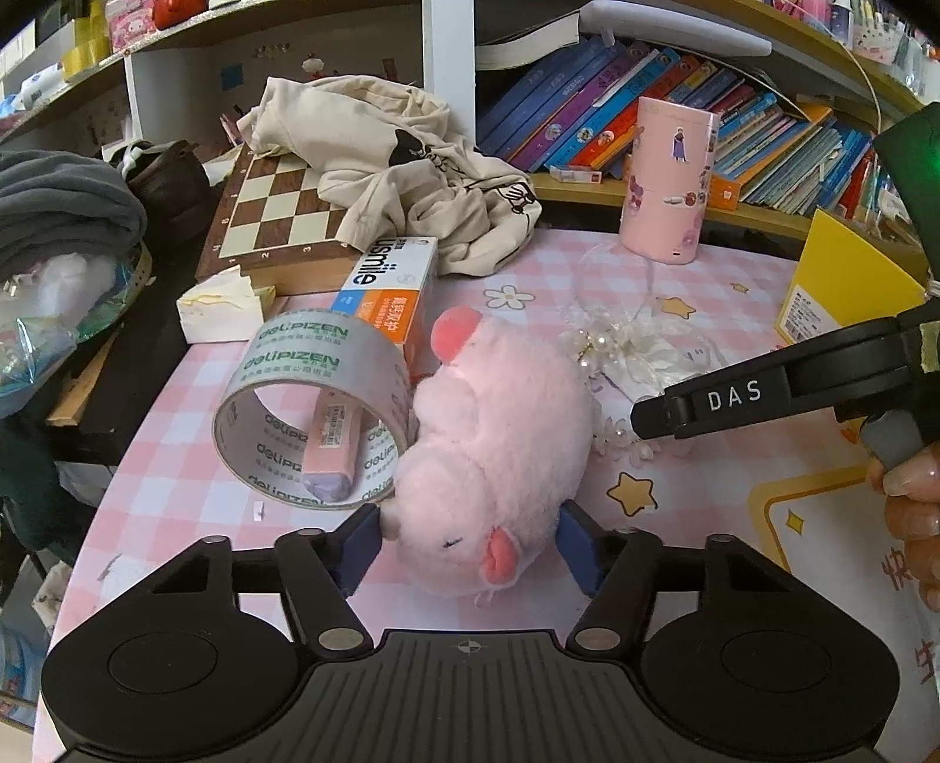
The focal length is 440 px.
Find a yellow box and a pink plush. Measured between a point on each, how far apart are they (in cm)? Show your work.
Yellow box: at (840, 290), depth: about 23.2 cm
Pink plush: at (494, 462), depth: about 14.2 cm
Offset across the image: about 28.8 cm
Depth offset = 23.2 - 14.2 = 9.0 cm
Distance = sqrt(offset across the image^2 + depth offset^2) = sqrt(28.8^2 + 9.0^2) = 30.2 cm
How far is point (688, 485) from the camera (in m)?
0.206
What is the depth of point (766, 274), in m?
0.401
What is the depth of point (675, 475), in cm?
21.1
